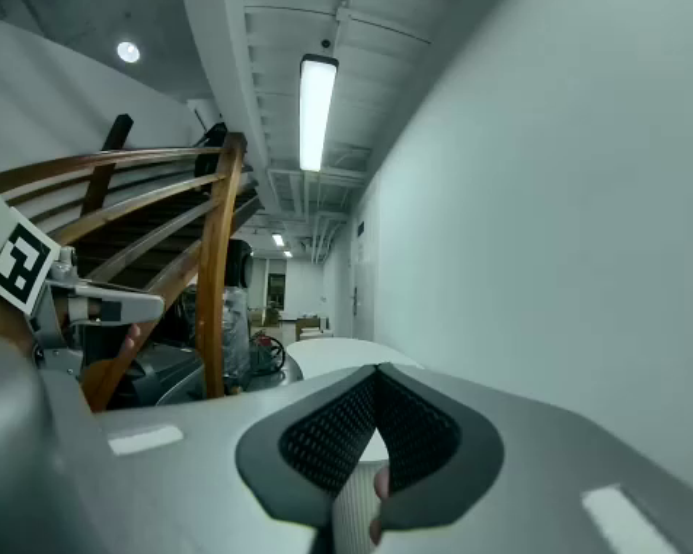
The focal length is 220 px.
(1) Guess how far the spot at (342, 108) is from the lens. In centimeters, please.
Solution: 147.1 centimeters
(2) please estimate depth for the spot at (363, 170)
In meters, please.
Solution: 2.262 meters
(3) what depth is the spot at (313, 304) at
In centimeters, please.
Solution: 484.7 centimeters
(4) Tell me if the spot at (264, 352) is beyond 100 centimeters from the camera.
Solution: yep
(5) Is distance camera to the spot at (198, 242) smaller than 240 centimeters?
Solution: yep
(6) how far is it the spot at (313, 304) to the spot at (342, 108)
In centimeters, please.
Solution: 393.6 centimeters
